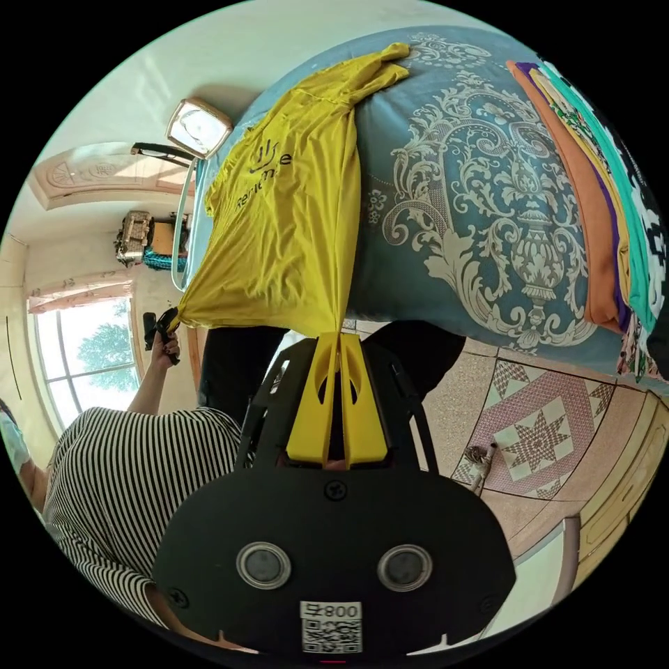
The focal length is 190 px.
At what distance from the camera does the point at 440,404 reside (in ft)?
2.92

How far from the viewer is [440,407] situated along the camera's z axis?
889 mm

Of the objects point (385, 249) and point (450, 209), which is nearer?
point (450, 209)

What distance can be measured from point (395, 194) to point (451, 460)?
1236 mm

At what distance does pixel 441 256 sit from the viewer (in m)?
0.24

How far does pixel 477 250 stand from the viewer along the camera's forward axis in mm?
208

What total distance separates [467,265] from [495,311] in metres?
0.07

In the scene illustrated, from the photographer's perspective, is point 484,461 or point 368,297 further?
point 484,461

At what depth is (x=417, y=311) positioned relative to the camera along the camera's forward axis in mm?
293

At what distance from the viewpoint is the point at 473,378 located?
0.77 meters

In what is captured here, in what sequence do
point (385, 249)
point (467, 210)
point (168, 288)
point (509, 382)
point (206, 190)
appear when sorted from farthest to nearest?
point (168, 288), point (206, 190), point (509, 382), point (385, 249), point (467, 210)

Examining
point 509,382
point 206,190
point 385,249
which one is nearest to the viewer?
point 385,249

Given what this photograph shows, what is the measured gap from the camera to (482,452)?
751 millimetres

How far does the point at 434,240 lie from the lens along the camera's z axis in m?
0.24

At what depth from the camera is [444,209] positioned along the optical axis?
0.23m

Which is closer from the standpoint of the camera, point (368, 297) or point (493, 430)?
point (368, 297)

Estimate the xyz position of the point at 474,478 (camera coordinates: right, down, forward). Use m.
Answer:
(0.788, 0.797, 0.782)

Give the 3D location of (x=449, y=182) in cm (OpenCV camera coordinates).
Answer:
(17.1, -24.1, 21.2)

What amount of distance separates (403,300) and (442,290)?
2.59 inches

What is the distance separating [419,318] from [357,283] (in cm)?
12.5

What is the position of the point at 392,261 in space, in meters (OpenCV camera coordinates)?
(0.087, -0.124, 0.288)

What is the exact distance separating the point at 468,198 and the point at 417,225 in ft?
0.30

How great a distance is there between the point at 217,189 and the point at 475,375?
5.088 ft
